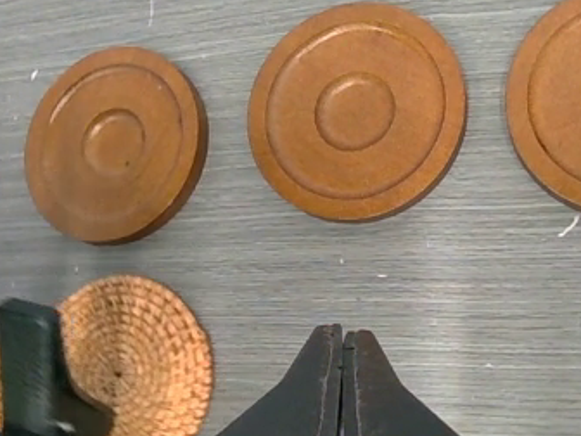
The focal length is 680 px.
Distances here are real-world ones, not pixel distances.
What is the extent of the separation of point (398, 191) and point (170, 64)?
0.146m

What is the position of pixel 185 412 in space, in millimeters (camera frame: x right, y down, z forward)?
(-51, 97, 337)

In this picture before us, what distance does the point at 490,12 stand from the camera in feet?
1.080

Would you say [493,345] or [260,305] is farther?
[260,305]

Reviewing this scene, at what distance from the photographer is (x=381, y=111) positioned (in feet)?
1.090

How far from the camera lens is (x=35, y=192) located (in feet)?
1.282

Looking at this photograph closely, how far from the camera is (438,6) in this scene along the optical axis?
340 mm

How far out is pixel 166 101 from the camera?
1.228 feet

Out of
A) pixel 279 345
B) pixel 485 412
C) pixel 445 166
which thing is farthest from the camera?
pixel 279 345

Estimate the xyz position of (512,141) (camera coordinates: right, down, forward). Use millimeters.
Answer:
(101, -35, 302)

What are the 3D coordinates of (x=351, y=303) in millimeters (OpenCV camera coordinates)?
(30, 41, 324)

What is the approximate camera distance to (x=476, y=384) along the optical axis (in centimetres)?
29.5

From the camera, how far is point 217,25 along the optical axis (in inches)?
15.11

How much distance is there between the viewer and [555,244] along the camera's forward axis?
29.5 centimetres

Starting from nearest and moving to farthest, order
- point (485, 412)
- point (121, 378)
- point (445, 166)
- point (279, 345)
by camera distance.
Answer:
point (485, 412), point (445, 166), point (279, 345), point (121, 378)

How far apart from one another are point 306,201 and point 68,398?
0.138m

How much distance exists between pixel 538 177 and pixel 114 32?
0.835 feet

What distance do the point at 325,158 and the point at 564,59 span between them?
0.391 ft

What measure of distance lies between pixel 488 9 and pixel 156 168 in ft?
0.613

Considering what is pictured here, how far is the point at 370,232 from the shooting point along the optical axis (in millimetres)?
328

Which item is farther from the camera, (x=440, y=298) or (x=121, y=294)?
(x=121, y=294)

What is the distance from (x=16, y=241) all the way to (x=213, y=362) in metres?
0.145

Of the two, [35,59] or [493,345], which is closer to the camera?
[493,345]
